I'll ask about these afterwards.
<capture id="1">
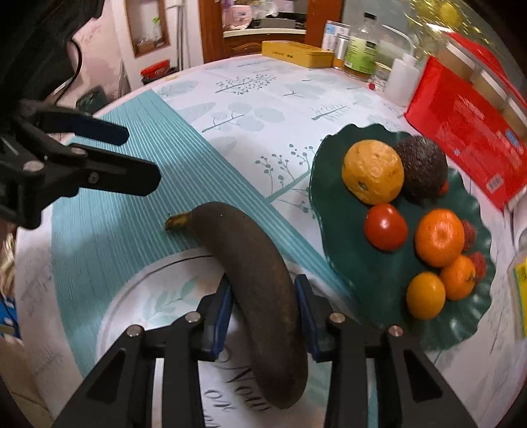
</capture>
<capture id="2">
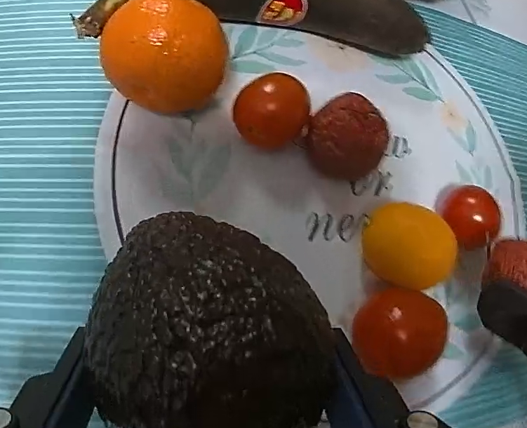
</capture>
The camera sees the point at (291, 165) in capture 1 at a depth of 0.185 meters.
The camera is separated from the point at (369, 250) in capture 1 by 0.137 meters.
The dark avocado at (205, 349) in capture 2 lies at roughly 0.077 meters from the camera.
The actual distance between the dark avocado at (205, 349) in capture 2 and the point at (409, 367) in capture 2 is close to 0.087 meters.
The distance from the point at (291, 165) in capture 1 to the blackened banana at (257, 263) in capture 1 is 0.118 meters.
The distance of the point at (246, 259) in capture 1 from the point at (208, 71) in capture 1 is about 0.448 meters.
